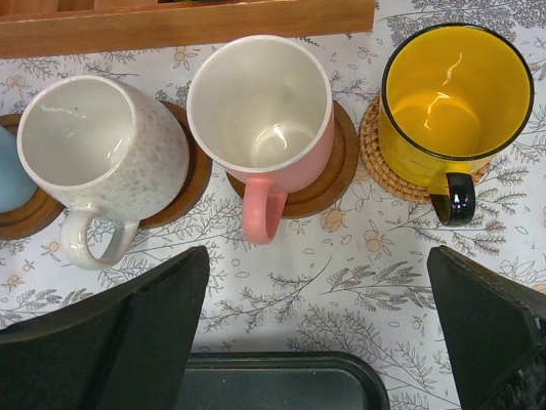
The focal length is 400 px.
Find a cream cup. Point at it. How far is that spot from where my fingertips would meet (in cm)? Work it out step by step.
Where the fingertips would meet: pixel (318, 256), depth ≈ 14.9 cm
Cream cup: pixel (91, 151), depth ≈ 30.5 cm
Ahead = object depth - fingertip depth = 30.5 - 14.9 = 15.6 cm
Right of the fingertips ≈ -17.5 cm
Down from the fingertips ≈ -6.1 cm
Total distance = √(ahead² + right² + down²) = √(15.6² + (-17.5)² + (-6.1)²) = 24.2 cm
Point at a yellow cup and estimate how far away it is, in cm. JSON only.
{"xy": [455, 94], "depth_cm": 31.0}
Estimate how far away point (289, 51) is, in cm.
23.0
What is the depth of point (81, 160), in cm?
29.5
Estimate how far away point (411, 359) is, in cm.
29.5
